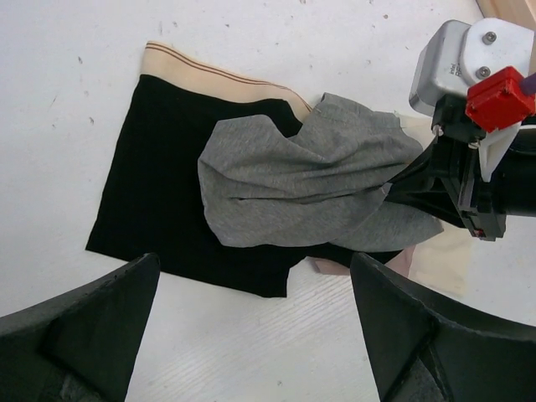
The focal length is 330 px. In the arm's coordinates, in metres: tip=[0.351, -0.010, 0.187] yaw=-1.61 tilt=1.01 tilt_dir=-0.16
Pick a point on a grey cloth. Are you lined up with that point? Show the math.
Grey cloth: pixel (313, 188)
Where the gripper would land if lowered straight down: (228, 256)
Offset right in the picture: about 0.073 m
Offset up in the picture: about 0.062 m
Picture right, in the arm's axes = (cos(yaw), sin(yaw)) = (cos(-1.61), sin(-1.61)) = (-0.039, -0.999)
Picture up, in the arm's axes = (-sin(yaw), cos(yaw)) = (0.999, -0.039)
Move = offset right * picture right + offset up * picture up = 0.073 * (-0.039, -0.999) + 0.062 * (0.999, -0.039) = (0.059, -0.075) m
New position = tip + move = (0.351, -0.010) + (0.059, -0.075) = (0.410, -0.085) m
Distance to move = sqrt(0.059^2 + (-0.075)^2) = 0.095 m
Lined up (within 0.02 m)? 0.095 >= 0.02, so no
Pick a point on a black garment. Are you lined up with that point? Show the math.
Black garment: pixel (152, 205)
Where the gripper would land if lowered straight down: (228, 256)
Offset right in the picture: about -0.073 m
Offset up in the picture: about 0.047 m
Picture right, in the arm's axes = (cos(yaw), sin(yaw)) = (cos(-1.61), sin(-1.61)) = (-0.039, -0.999)
Picture up, in the arm's axes = (-sin(yaw), cos(yaw)) = (0.999, -0.039)
Move = offset right * picture right + offset up * picture up = -0.073 * (-0.039, -0.999) + 0.047 * (0.999, -0.039) = (0.050, 0.071) m
New position = tip + move = (0.351, -0.010) + (0.050, 0.071) = (0.401, 0.061) m
Distance to move = sqrt(0.050^2 + 0.071^2) = 0.087 m
Lined up (within 0.02 m)? 0.087 >= 0.02, so no
